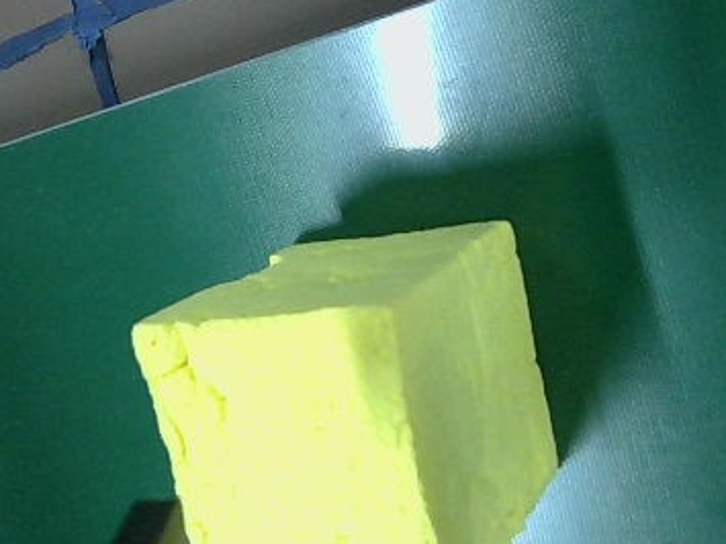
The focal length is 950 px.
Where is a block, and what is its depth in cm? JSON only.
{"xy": [354, 448], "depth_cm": 16.3}
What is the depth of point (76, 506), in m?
0.285
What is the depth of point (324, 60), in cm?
22.0
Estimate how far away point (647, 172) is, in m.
0.194
